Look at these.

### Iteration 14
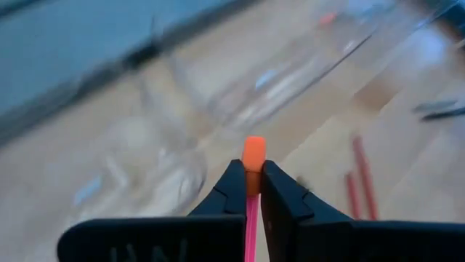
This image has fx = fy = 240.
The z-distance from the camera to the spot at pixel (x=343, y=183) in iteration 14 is 345 mm.
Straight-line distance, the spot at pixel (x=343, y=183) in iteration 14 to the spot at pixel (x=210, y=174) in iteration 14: 195 mm.

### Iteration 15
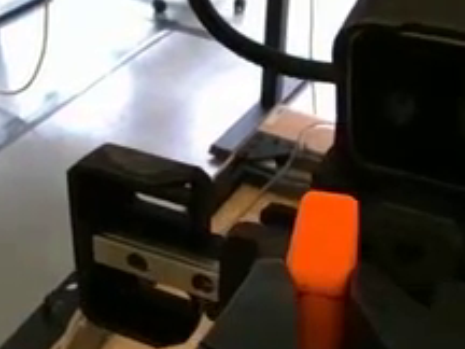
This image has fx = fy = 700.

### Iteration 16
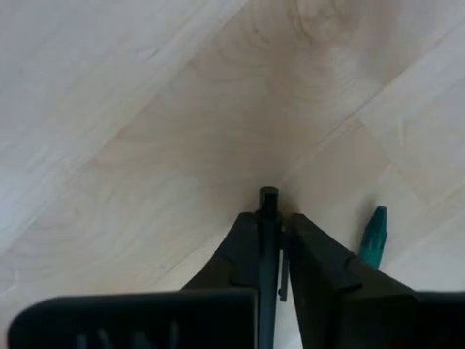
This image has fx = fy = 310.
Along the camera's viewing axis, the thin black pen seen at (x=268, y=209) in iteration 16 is 97 mm out.

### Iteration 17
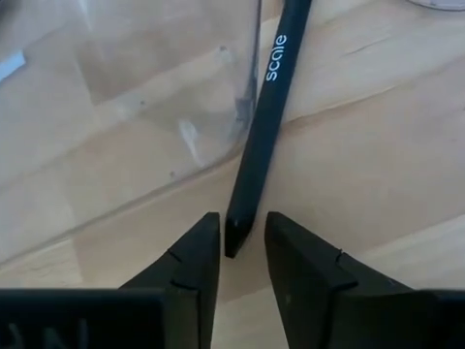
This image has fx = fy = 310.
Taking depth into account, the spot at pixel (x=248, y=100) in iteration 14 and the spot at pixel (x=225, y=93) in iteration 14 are 38 mm apart.

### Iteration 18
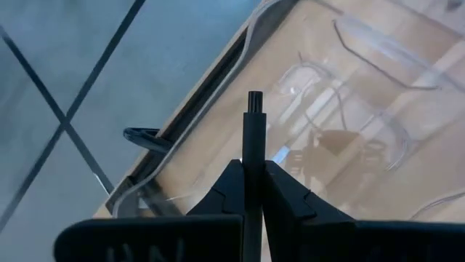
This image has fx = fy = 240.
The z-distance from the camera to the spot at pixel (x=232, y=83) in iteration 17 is 127 mm.

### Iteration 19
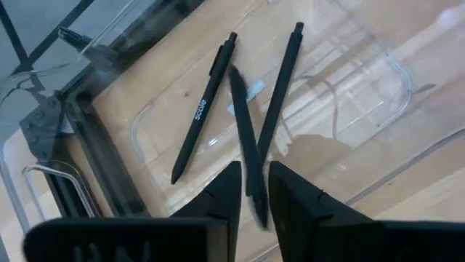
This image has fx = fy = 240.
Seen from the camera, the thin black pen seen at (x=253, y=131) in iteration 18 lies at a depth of 99 mm.
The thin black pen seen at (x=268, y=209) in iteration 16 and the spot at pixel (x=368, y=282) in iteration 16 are 42 mm apart.
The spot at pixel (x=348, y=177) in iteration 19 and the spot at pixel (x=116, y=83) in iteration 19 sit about 244 mm from each other.
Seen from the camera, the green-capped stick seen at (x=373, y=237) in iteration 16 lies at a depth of 100 mm.
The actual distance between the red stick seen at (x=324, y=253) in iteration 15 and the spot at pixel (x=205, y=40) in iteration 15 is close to 3072 mm.
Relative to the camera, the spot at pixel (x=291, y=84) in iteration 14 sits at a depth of 389 mm.
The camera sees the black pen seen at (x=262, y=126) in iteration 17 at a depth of 114 mm.
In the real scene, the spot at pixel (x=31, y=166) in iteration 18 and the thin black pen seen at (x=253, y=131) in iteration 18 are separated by 2470 mm, point to point.
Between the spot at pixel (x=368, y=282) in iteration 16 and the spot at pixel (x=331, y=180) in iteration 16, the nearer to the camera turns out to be the spot at pixel (x=368, y=282) in iteration 16.
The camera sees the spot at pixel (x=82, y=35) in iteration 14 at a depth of 360 mm.
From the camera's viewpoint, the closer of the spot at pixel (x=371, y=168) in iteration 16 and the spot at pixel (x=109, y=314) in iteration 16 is the spot at pixel (x=109, y=314) in iteration 16.
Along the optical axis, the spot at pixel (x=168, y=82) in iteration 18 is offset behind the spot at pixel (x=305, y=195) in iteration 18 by 1309 mm.
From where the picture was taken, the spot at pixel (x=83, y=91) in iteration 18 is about 1676 mm away.
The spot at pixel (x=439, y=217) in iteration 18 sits 211 mm from the camera.
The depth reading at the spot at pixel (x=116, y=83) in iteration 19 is 252 mm.
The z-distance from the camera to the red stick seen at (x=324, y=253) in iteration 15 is 103 mm.
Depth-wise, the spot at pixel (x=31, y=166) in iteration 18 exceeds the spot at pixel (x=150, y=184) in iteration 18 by 1581 mm.
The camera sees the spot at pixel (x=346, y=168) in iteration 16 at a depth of 94 mm.
